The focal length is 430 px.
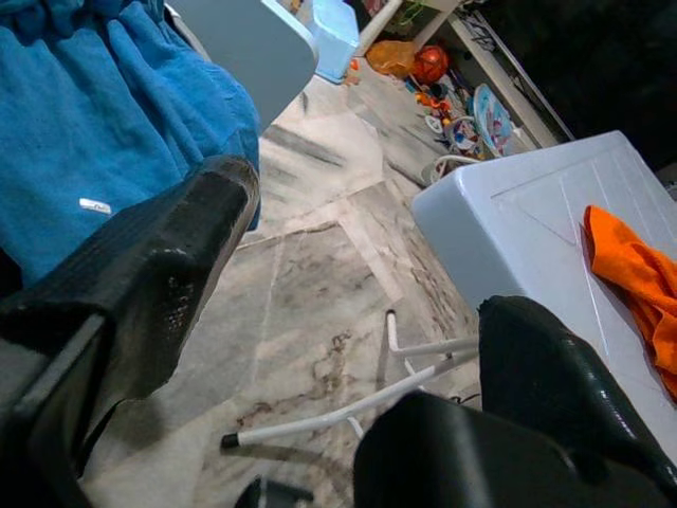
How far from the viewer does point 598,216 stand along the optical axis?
1.293ft

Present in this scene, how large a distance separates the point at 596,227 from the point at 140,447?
0.758 metres

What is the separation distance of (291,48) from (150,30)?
17.0 centimetres

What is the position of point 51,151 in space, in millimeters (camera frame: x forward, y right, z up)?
(221, -148, 50)

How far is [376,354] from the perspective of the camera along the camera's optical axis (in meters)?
1.009

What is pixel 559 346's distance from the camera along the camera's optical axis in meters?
0.078

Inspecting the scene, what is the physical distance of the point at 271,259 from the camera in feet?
3.402

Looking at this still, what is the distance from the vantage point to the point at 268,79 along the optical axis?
44.6 cm

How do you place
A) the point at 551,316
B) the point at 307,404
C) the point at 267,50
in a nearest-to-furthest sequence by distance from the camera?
the point at 551,316 → the point at 267,50 → the point at 307,404

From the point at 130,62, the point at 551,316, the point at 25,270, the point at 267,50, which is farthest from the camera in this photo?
the point at 267,50

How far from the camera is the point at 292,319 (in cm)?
97.4

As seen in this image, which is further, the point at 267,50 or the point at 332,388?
the point at 332,388

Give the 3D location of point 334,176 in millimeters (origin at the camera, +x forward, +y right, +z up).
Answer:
(1290, -9, 216)

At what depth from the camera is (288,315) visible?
0.975 m

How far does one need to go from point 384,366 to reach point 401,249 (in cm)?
36.6

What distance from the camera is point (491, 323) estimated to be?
99 millimetres

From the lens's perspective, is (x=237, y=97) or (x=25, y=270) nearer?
(x=25, y=270)

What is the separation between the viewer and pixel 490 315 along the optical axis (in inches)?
3.95

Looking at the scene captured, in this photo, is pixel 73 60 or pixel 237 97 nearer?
pixel 73 60

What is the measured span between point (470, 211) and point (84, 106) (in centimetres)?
24.0

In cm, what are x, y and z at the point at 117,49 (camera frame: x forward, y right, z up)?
(26.5, -13.6, 12.3)
